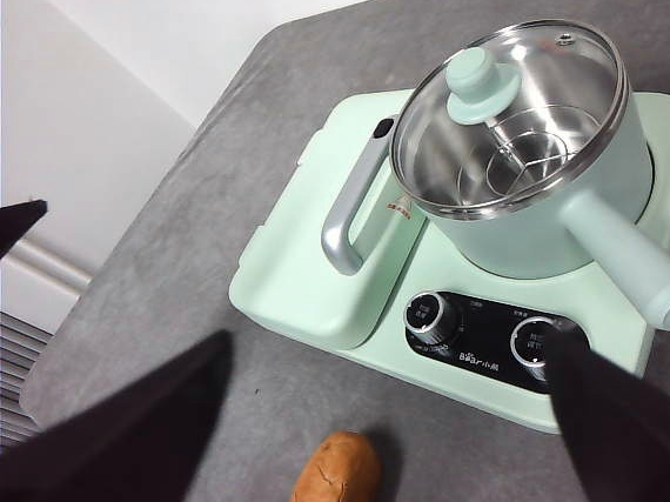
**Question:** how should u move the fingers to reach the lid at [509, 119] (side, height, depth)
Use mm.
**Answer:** right: 79, up: 8, forward: 235

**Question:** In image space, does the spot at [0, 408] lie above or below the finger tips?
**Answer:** below

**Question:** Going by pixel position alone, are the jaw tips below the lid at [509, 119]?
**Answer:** yes

